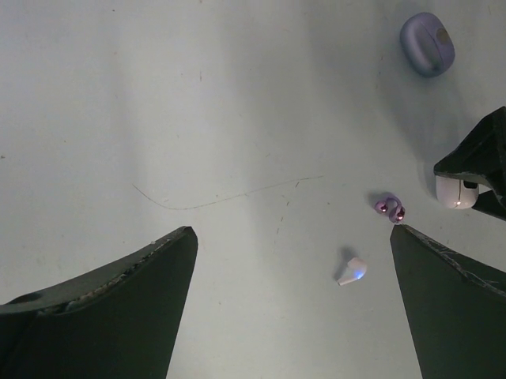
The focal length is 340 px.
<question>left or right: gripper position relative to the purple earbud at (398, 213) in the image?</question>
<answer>Left</answer>
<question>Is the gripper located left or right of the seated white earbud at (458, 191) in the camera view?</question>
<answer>Left</answer>
